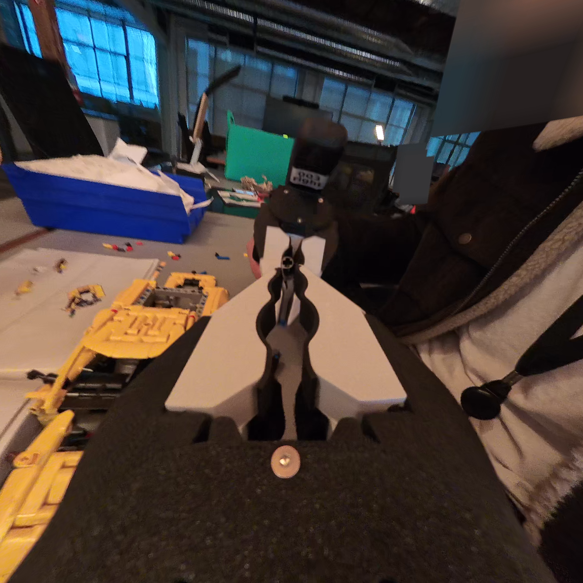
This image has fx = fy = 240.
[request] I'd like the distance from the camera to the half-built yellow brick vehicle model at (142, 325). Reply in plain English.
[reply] 20.5cm.
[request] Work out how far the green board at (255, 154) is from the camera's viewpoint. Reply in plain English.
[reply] The green board at (255, 154) sits about 128.6cm away.
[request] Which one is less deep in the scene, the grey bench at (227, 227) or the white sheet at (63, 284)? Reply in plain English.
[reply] The white sheet sits closer.
